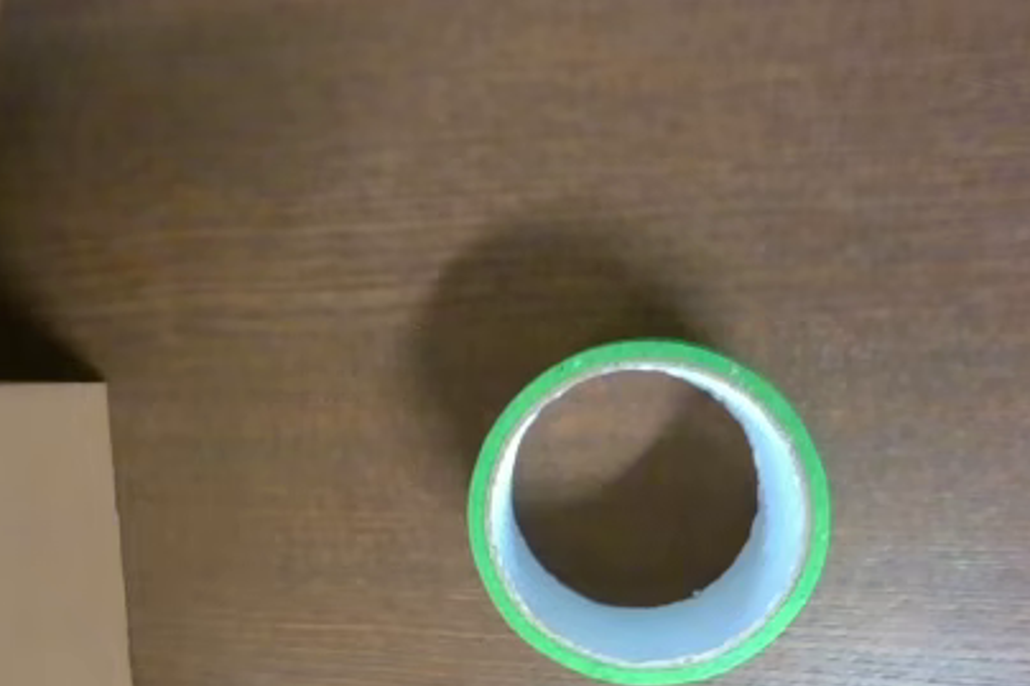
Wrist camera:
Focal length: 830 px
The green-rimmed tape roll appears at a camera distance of 22.4 centimeters.
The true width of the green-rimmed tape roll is 8.8 centimeters.
